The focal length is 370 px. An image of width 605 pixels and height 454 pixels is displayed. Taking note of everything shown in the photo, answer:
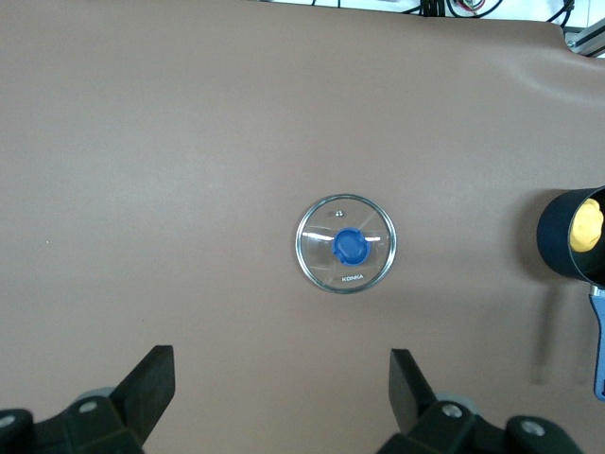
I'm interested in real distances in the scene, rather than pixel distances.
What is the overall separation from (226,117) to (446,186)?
15.70 inches

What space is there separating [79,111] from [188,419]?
55.7 cm

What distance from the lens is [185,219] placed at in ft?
2.04

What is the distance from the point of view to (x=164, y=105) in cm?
61.2

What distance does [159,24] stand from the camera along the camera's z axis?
0.61 metres

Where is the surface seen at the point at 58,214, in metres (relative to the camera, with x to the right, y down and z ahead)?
(-0.416, -0.028, 0.610)

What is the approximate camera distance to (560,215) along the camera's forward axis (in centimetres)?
60.3

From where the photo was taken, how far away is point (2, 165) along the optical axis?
603 millimetres

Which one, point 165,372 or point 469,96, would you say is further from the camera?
point 469,96

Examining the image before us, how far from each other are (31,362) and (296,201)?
527 mm

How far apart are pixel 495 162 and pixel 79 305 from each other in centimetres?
76.3

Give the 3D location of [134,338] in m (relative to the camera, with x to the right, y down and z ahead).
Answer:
(-0.293, 0.184, 0.625)

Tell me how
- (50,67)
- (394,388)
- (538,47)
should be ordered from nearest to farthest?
(394,388) → (50,67) → (538,47)

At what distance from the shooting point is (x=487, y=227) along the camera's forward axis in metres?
0.65

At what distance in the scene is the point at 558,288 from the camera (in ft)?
2.16

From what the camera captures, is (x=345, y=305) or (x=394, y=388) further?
(x=345, y=305)

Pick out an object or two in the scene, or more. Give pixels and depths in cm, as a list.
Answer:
- table (282, 378): 64.0 cm

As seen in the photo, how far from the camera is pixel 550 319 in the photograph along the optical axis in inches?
26.00
